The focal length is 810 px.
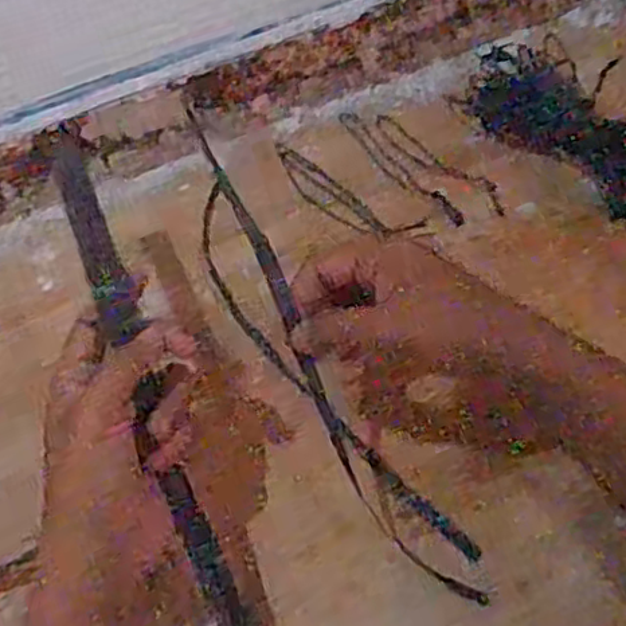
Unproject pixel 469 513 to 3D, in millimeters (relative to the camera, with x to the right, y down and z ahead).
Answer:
(79, 98, 419)

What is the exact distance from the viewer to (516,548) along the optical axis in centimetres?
41.0

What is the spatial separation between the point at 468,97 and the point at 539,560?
0.960ft

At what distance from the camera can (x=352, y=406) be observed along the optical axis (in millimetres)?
443

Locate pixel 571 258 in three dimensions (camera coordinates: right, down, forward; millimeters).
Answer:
(158, -34, 487)

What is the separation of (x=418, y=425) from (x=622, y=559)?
0.376ft

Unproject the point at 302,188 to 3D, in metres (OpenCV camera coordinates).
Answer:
(-0.005, -0.082, 0.519)

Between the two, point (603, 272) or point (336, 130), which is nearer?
point (603, 272)

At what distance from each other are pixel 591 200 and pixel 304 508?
0.832 feet

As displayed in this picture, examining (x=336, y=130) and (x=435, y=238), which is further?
(x=336, y=130)

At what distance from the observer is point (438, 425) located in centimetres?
43.7

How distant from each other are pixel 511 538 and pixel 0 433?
0.898 feet

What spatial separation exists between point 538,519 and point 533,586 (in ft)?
0.099

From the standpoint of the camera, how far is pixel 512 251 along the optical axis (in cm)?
48.9

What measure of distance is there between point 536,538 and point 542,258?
16.5 centimetres

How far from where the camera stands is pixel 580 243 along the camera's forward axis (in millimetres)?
490

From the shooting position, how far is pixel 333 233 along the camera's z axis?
49.9 centimetres

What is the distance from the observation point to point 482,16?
0.572 metres

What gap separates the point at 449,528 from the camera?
0.417 metres

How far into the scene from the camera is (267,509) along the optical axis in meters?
0.429
